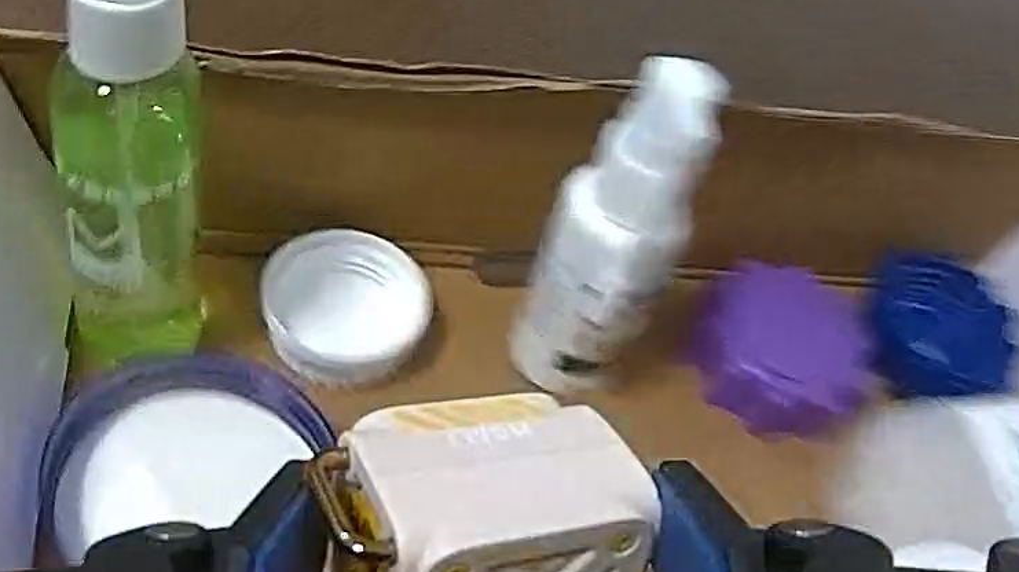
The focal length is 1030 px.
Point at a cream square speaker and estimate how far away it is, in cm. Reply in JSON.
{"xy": [506, 552], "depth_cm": 12.8}
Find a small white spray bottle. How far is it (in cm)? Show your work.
Pixel: (623, 234)
Edges: (554, 198), (684, 249)
Size in pixels = sqrt((684 - 554)**2 + (249 - 198)**2) = 140 px
Real size ~ 3.1 cm
Depth = focal length * real size / size in pixels = 1030 * 3.1 / 140 = 22.8 cm
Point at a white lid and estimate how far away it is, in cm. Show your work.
Pixel: (345, 305)
Edges: (259, 308), (436, 308)
Size in pixels = 436 - 259 = 177 px
Real size ~ 4.3 cm
Depth = focal length * real size / size in pixels = 1030 * 4.3 / 177 = 25.0 cm
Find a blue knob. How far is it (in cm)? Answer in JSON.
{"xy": [945, 323], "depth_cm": 27.8}
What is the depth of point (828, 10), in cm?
43.0
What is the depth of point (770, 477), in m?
0.253
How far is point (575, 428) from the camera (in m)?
0.151
